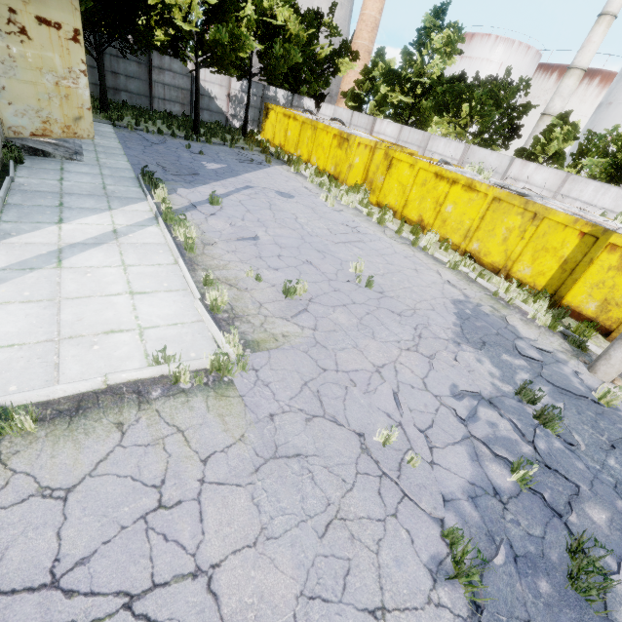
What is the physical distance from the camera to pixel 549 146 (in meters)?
24.0

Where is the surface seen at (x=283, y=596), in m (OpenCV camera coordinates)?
(-0.24, 2.46, 2.69)

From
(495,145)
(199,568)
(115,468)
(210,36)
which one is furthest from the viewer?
(495,145)

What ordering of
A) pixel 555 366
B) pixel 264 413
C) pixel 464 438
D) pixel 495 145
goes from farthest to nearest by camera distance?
pixel 495 145
pixel 555 366
pixel 464 438
pixel 264 413

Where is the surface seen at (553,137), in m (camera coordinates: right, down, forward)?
(18.78, -13.42, 24.19)

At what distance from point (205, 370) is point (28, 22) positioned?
11.8 metres

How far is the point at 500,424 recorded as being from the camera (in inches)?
199

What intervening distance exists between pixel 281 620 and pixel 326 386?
102 inches

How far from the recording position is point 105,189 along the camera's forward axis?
9046 mm

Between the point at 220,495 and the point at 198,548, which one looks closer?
the point at 198,548

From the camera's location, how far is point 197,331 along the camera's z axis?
5117 millimetres

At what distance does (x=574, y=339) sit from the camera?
8438 millimetres

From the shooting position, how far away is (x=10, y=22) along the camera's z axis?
843 cm

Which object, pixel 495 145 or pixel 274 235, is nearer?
pixel 274 235

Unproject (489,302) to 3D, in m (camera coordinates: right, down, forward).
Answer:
(5.27, -0.25, 9.19)

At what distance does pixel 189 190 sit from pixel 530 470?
11.4m

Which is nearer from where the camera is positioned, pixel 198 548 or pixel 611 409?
pixel 198 548

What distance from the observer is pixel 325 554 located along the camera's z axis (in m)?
3.02

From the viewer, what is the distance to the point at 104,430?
3463mm

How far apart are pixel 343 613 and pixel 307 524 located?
73 centimetres

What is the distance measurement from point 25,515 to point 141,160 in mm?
13073

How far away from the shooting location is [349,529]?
3248mm

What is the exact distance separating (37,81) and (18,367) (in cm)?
1056
